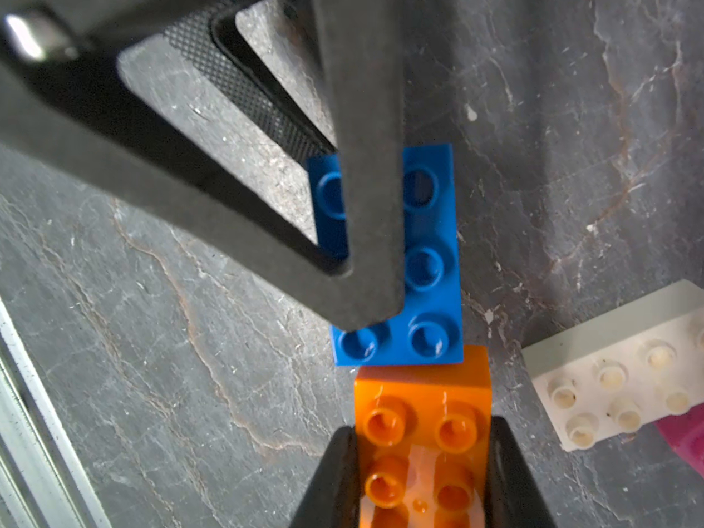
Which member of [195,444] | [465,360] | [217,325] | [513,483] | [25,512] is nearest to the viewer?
[513,483]

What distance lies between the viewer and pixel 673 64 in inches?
3.99

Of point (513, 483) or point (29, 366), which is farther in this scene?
point (29, 366)

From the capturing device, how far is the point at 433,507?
88 mm

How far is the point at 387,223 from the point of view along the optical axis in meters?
0.07

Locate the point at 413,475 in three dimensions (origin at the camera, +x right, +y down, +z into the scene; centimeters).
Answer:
(1.5, 4.6, 8.9)

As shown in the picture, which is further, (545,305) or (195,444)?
(195,444)

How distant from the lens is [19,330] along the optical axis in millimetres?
202

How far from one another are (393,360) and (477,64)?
0.309 ft

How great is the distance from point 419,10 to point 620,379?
0.438 ft

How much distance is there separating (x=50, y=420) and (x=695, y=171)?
29.7 cm

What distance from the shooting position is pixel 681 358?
0.360 ft

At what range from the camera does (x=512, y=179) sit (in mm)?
124

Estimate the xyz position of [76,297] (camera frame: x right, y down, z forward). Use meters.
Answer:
(-0.118, 0.013, 0.188)

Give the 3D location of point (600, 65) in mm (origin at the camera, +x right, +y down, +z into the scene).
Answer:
(81, -60, 107)

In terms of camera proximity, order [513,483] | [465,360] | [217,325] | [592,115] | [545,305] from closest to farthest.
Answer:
[513,483] → [465,360] → [592,115] → [545,305] → [217,325]

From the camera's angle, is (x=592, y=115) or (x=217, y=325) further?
(x=217, y=325)

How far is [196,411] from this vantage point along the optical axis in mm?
190

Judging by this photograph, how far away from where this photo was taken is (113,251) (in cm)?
17.5

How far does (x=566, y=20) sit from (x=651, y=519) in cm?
19.1

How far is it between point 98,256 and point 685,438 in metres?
0.24

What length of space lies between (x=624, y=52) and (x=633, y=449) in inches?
5.65

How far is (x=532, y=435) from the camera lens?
0.15m
